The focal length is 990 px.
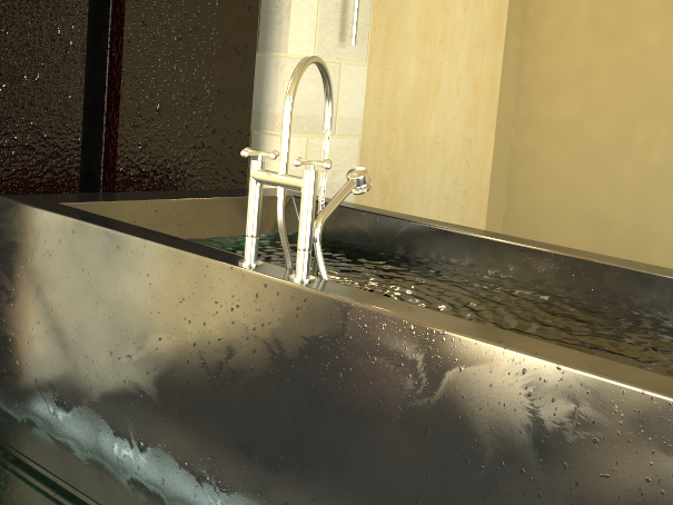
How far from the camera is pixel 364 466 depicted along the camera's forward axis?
6.16 ft

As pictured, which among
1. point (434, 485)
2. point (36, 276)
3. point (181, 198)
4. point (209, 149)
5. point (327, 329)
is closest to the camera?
point (434, 485)

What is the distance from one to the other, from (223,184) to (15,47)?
37.8 inches

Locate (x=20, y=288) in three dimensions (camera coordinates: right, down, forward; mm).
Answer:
(-868, 98, 2763)

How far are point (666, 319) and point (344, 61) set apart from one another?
203cm

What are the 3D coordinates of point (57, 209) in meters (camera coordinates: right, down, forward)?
(-0.74, -0.12, 2.66)

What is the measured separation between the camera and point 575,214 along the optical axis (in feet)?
17.5

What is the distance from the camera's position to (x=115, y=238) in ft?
7.94

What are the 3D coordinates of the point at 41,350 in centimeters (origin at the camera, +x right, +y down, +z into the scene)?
(-79, 26, 270)

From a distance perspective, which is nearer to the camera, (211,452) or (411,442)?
(411,442)

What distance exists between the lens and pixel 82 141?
143 inches

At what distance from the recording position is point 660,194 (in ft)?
16.3

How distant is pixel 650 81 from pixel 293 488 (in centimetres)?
365

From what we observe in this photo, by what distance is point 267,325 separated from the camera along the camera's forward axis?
2.04m

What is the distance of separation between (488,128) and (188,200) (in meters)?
2.70

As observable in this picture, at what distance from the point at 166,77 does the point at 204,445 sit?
1.66m

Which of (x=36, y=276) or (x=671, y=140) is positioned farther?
(x=671, y=140)

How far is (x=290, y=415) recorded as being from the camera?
2.01 m

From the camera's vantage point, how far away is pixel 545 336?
7.21 feet

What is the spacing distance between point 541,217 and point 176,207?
9.64 ft

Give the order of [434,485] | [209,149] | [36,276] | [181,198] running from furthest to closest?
[209,149] → [181,198] → [36,276] → [434,485]

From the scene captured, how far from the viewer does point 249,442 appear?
6.92ft

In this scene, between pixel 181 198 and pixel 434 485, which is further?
pixel 181 198
